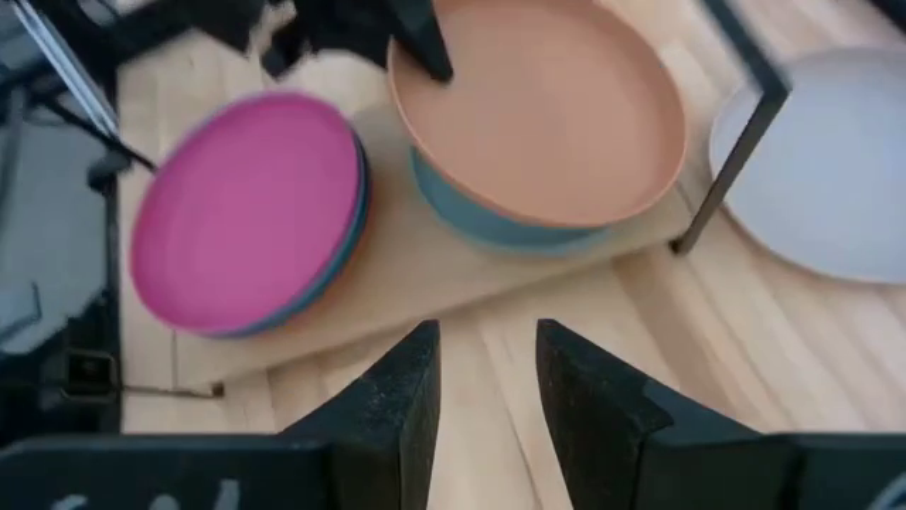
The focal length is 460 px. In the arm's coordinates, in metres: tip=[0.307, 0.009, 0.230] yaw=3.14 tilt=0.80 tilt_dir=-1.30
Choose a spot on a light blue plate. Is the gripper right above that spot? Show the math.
Light blue plate: pixel (474, 220)
Going straight down, the gripper lands at: (560, 413)
Gap right in the image ≈ -0.042 m
Gap up in the image ≈ 0.121 m
Image right, in the arm's axes = (cos(yaw), sin(yaw)) = (cos(3.14), sin(3.14)) = (-1.000, 0.002)
Image up, in the arm's axes = (-sin(yaw), cos(yaw)) = (-0.002, -1.000)
Move = gap right × image right + gap up × image up = -0.042 × (-1.000, 0.002) + 0.121 × (-0.002, -1.000) = (0.042, -0.121) m
Target = tip + move = (0.307, 0.009) + (0.042, -0.121) = (0.349, -0.112) m
Distance to move = √(0.042² + (-0.121)²) = 0.128 m
Lined up (within 0.02 m)? 0.128 ≥ 0.02, so no
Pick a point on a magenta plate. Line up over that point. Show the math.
Magenta plate: pixel (249, 213)
Going straight down, the gripper lands at: (560, 413)
Gap right in the image ≈ -0.224 m
Gap up in the image ≈ 0.151 m
Image right, in the arm's axes = (cos(yaw), sin(yaw)) = (cos(3.14), sin(3.14)) = (-1.000, 0.002)
Image up, in the arm's axes = (-sin(yaw), cos(yaw)) = (-0.002, -1.000)
Move = gap right × image right + gap up × image up = -0.224 × (-1.000, 0.002) + 0.151 × (-0.002, -1.000) = (0.224, -0.151) m
Target = tip + move = (0.307, 0.009) + (0.224, -0.151) = (0.531, -0.142) m
Distance to move = √(0.224² + (-0.151)²) = 0.270 m
Lined up before moving (within 0.02 m)? 0.270 ≥ 0.02, so no
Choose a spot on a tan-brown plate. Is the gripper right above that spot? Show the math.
Tan-brown plate: pixel (538, 115)
Going straight down, the gripper lands at: (560, 413)
Gap right in the image ≈ 0.008 m (as if seen from straight overhead; perspective puts the point's pixel left of the landing spot)
Gap up in the image ≈ 0.178 m
Image right, in the arm's axes = (cos(yaw), sin(yaw)) = (cos(3.14), sin(3.14)) = (-1.000, 0.002)
Image up, in the arm's axes = (-sin(yaw), cos(yaw)) = (-0.002, -1.000)
Move = gap right × image right + gap up × image up = 0.008 × (-1.000, 0.002) + 0.178 × (-0.002, -1.000) = (-0.008, -0.178) m
Target = tip + move = (0.307, 0.009) + (-0.008, -0.178) = (0.299, -0.169) m
Distance to move = √((-0.008)² + (-0.178)²) = 0.178 m
Lined up (within 0.02 m)? 0.178 ≥ 0.02, so no
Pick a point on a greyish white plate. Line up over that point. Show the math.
Greyish white plate: pixel (835, 169)
Going straight down, the gripper lands at: (560, 413)
Gap right in the image ≈ 0.212 m
Gap up in the image ≈ 0.164 m
Image right, in the arm's axes = (cos(yaw), sin(yaw)) = (cos(3.14), sin(3.14)) = (-1.000, 0.002)
Image up, in the arm's axes = (-sin(yaw), cos(yaw)) = (-0.002, -1.000)
Move = gap right × image right + gap up × image up = 0.212 × (-1.000, 0.002) + 0.164 × (-0.002, -1.000) = (-0.212, -0.164) m
Target = tip + move = (0.307, 0.009) + (-0.212, -0.164) = (0.095, -0.155) m
Distance to move = √((-0.212)² + (-0.164)²) = 0.268 m
Lined up before moving (within 0.02 m)? 0.268 ≥ 0.02, so no
